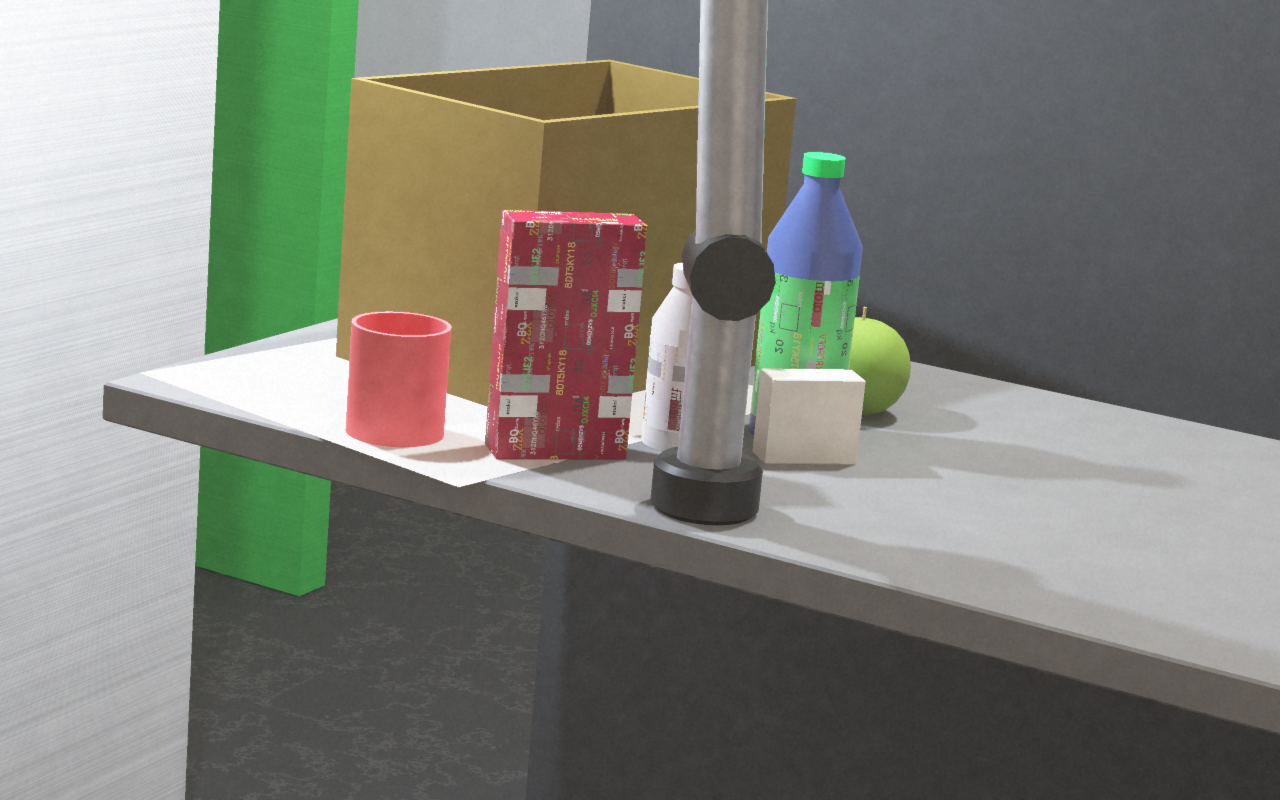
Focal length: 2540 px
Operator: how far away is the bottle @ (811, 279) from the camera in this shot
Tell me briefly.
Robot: About 1.83 m.
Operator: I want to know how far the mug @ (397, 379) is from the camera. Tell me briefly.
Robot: 1.76 m or so.
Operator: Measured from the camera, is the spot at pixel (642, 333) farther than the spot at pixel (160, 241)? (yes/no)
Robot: No.
